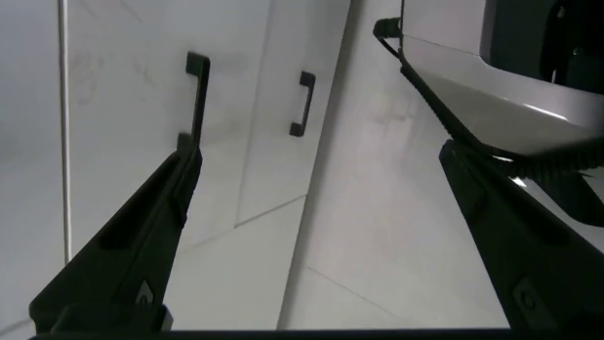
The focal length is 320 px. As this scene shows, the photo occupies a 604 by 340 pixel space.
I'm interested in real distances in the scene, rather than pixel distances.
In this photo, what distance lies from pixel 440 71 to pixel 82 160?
37.4 centimetres

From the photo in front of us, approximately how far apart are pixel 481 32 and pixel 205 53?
0.972 feet

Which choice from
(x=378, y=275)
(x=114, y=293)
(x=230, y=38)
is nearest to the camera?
(x=114, y=293)

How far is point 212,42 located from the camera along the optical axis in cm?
31.5

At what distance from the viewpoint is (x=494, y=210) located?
94 millimetres

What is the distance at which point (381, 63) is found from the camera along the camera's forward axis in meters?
0.605

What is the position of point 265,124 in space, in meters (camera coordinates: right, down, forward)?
(-0.046, -0.058, 0.415)

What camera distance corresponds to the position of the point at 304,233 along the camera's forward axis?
742 millimetres

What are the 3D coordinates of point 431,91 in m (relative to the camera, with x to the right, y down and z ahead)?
(0.157, -0.095, 0.389)

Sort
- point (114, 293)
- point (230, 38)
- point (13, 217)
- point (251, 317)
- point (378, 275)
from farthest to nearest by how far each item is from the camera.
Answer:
1. point (378, 275)
2. point (251, 317)
3. point (230, 38)
4. point (13, 217)
5. point (114, 293)

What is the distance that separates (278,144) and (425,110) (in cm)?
29.4

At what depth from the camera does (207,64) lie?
0.305m

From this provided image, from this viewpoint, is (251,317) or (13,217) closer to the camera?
(13,217)

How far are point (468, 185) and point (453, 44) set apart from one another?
0.323m

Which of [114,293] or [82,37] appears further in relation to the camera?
[82,37]

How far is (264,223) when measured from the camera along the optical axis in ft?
1.584

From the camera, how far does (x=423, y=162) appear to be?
58.8cm

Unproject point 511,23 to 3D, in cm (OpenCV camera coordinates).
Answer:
(22.2, -15.5, 33.9)

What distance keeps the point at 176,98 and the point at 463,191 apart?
0.882ft

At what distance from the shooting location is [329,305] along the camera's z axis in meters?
0.732

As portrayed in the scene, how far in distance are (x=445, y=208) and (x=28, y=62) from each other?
0.592m

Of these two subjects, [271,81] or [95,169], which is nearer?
[95,169]

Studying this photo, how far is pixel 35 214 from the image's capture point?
9.40 inches
